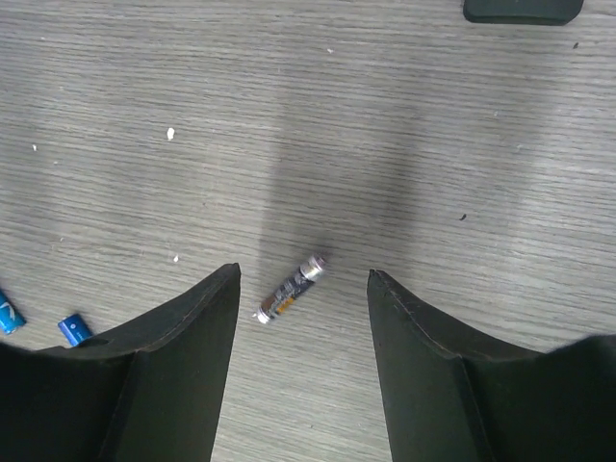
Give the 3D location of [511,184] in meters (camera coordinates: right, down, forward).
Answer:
(0.081, -0.018, 0.149)

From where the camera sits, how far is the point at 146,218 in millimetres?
191

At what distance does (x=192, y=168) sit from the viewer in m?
0.178

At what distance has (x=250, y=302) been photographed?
18.9 cm

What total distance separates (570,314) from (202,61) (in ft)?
0.626

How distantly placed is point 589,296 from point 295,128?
141 mm

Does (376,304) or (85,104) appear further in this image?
(85,104)

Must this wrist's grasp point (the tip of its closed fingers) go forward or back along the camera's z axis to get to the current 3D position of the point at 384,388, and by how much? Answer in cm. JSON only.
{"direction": "back", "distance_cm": 3.1}

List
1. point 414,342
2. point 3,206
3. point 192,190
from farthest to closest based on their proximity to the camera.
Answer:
point 3,206, point 192,190, point 414,342

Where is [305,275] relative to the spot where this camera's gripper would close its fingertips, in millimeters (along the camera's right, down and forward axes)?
(1, 3, 25)

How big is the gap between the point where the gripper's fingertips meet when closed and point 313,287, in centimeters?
3.1

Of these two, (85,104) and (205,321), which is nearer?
(205,321)

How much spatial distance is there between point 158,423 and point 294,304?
4.48 inches

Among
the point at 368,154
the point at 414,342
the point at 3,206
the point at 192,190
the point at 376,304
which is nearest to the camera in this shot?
the point at 414,342

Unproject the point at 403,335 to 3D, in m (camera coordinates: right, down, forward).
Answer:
(0.024, 0.026, 0.095)

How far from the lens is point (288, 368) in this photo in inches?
7.62

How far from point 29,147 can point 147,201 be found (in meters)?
0.073

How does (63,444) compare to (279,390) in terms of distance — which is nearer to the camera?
(63,444)

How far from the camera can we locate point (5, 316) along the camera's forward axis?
0.717 ft

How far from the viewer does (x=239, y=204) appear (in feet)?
0.581

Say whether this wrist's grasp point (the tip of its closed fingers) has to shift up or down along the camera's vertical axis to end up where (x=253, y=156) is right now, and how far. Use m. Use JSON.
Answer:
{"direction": "up", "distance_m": 0.051}

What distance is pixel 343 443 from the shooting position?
0.197 meters

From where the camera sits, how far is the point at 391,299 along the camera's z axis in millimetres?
110

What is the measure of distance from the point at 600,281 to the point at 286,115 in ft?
0.479

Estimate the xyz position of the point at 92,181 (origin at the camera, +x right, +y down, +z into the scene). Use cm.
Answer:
(-11.1, -2.5, 19.2)

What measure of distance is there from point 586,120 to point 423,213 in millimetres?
67

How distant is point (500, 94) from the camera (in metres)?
0.142
